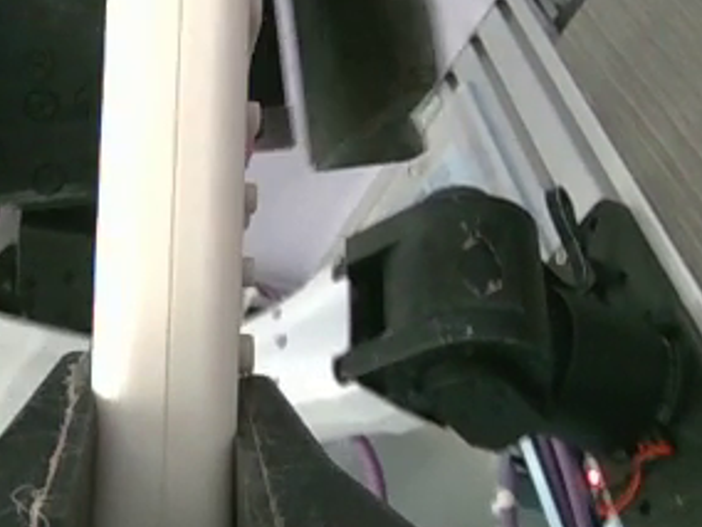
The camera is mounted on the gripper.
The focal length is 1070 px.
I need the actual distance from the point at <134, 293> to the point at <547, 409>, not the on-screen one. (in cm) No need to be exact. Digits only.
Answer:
33
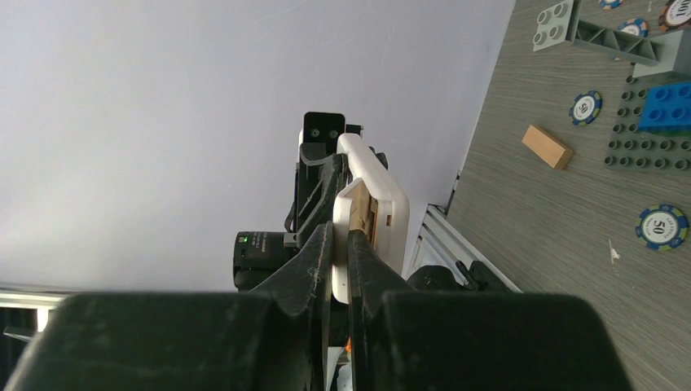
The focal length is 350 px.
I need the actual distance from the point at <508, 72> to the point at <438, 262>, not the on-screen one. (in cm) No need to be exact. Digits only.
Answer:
35
